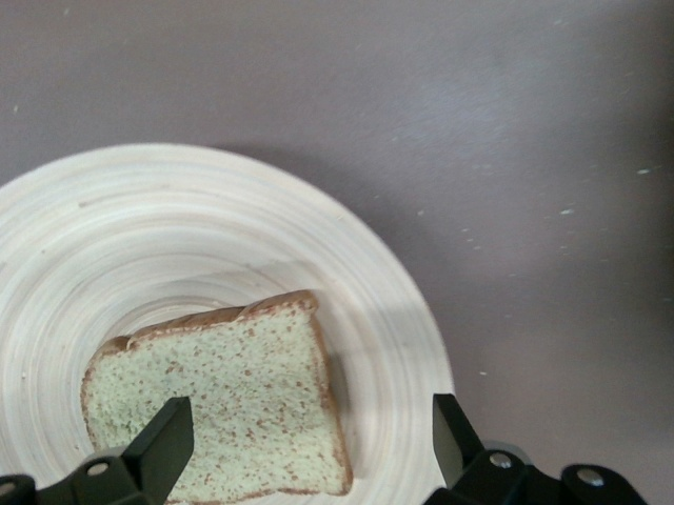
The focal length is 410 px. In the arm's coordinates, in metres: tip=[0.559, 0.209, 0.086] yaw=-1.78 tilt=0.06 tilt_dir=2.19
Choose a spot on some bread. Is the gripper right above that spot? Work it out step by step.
Bread: pixel (249, 363)
Spot straight below the gripper: (322, 349)
Offset right in the image ≈ -0.040 m
Offset up in the image ≈ -0.009 m
Image right, in the arm's axes = (cos(yaw), sin(yaw)) = (cos(-1.78), sin(-1.78)) = (-0.208, -0.978)
Image up, in the arm's axes = (-sin(yaw), cos(yaw)) = (0.978, -0.208)
Move = offset right · image right + offset up · image up = -0.040 · (-0.208, -0.978) + (-0.009) · (0.978, -0.208) = (0.000, 0.041) m
Goal = tip + move = (0.559, 0.209) + (0.000, 0.041) = (0.559, 0.250) m
Distance to move = √(0.000² + 0.041²) = 0.041 m
Lined up (within 0.02 m)? 0.041 ≥ 0.02, so no
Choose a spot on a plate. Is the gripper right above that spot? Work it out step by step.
Plate: pixel (124, 237)
Spot straight below the gripper: (322, 349)
Offset right in the image ≈ -0.105 m
Offset up in the image ≈ 0.062 m
Image right, in the arm's axes = (cos(yaw), sin(yaw)) = (cos(-1.78), sin(-1.78)) = (-0.208, -0.978)
Image up, in the arm's axes = (-sin(yaw), cos(yaw)) = (0.978, -0.208)
Move = offset right · image right + offset up · image up = -0.105 · (-0.208, -0.978) + 0.062 · (0.978, -0.208) = (0.082, 0.090) m
Goal = tip + move = (0.559, 0.209) + (0.082, 0.090) = (0.641, 0.299) m
Distance to move = √(0.082² + 0.090²) = 0.122 m
Lined up (within 0.02 m)? 0.122 ≥ 0.02, so no
